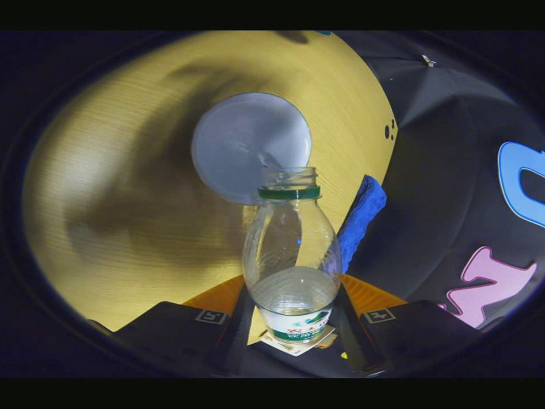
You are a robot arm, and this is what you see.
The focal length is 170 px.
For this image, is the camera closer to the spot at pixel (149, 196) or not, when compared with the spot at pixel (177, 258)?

Yes.

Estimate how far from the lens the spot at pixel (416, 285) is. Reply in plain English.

0.262 metres or so.

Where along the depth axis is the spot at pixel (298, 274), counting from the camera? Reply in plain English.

That's 0.089 metres.

